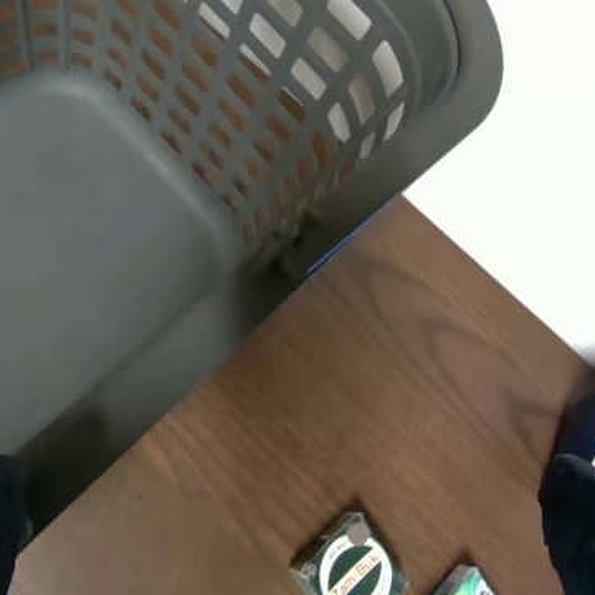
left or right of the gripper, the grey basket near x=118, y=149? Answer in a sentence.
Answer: To grasp the grey basket near x=118, y=149, the jaws have to slide left.
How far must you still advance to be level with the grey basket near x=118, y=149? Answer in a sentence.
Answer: The fingertips would draw level with the grey basket near x=118, y=149 after a forward move of 35.1 cm.
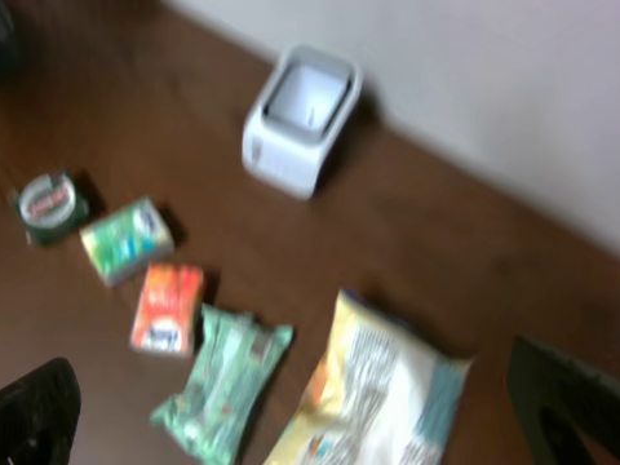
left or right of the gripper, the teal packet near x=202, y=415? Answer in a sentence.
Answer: To grasp the teal packet near x=202, y=415, the jaws have to slide left.
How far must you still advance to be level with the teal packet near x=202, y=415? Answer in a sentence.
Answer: The fingertips would draw level with the teal packet near x=202, y=415 after a forward move of 16.4 cm.
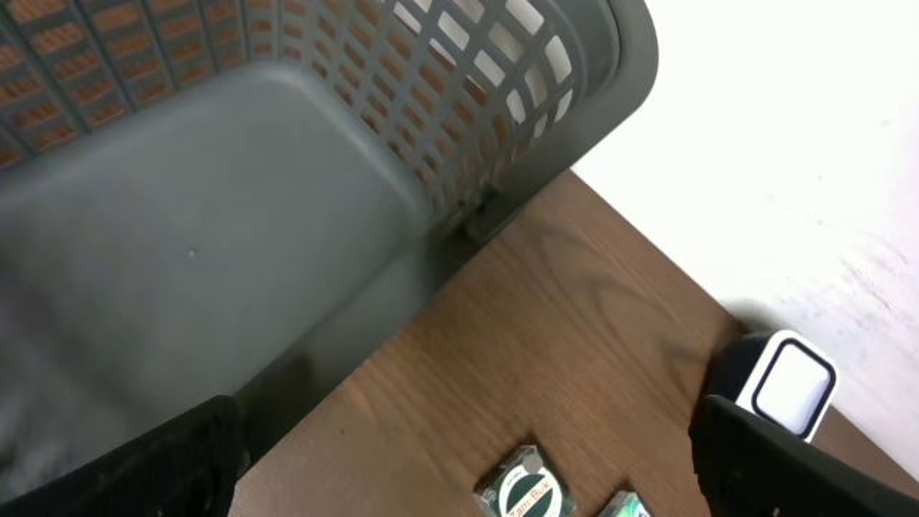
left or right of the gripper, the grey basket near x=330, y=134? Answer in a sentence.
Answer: To grasp the grey basket near x=330, y=134, the jaws have to slide left.
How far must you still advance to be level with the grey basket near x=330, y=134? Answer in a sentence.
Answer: The fingertips would draw level with the grey basket near x=330, y=134 after a forward move of 35.1 cm.
